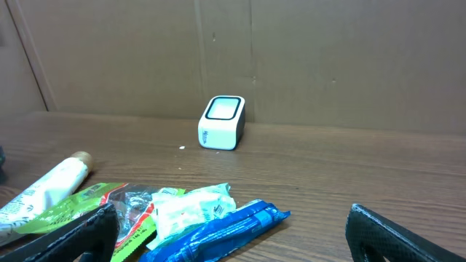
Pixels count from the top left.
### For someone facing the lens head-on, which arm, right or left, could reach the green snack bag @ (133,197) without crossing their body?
right

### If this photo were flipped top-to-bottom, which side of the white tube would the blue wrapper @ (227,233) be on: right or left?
right

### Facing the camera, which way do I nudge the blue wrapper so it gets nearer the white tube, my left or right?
right

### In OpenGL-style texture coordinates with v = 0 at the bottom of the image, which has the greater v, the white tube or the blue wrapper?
the white tube

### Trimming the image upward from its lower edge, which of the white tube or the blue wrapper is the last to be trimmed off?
the white tube

